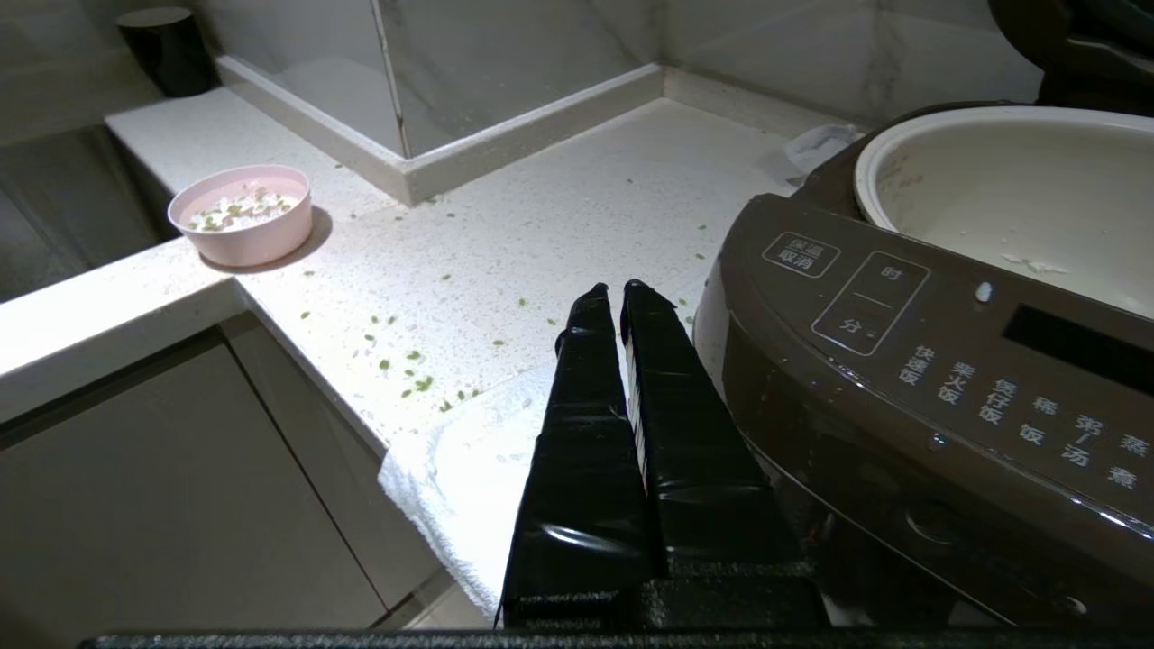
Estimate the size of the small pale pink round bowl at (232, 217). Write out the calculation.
Real size ≈ 11.9 cm
Edges: (174, 225), (310, 208)
Size in the image = √((310 − 174)² + (225 − 208)²) = 137 px
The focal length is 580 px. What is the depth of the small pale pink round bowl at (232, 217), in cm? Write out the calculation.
Distance from the camera = focal length × real size / size in the image = 580 × 11.9 / 137 = 50.4 cm
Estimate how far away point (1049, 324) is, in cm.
17.5
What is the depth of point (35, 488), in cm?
49.4
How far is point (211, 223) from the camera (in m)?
0.529
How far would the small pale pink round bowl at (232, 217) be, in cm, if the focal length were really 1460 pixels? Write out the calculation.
Distance from the camera = focal length × real size / size in the image = 1460 × 11.9 / 137 = 126.8 cm
